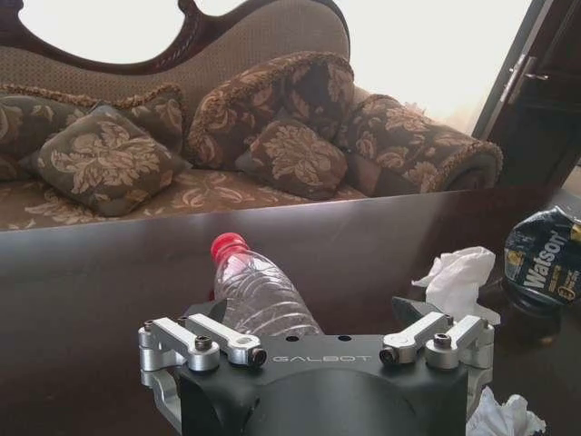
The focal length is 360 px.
Determine whether pixel (127,139) is located at a distance greater than 2.5 metres from the camera.

nope

in the picture how much farther away pixel (496,98) is than pixel (163,114)
Use m.

0.62 metres

Taking 5 metres as the threshold, is pixel (512,157) beyond it from the camera?

nope

How far apart are pixel (496,98) and pixel (512,157) in real space, point to point, in m?

0.39 metres

Which is the far one, pixel (550,102) or pixel (178,311)?

pixel (550,102)

If I drew a straight line from pixel (145,89) to pixel (550,102), how long would it be, in m?

2.03 metres

